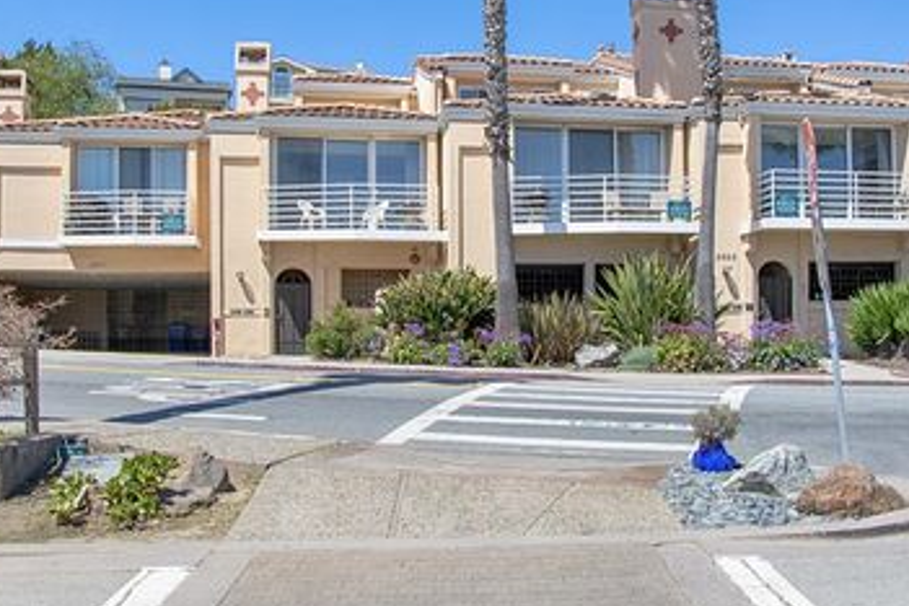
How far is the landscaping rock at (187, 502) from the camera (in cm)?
943.0
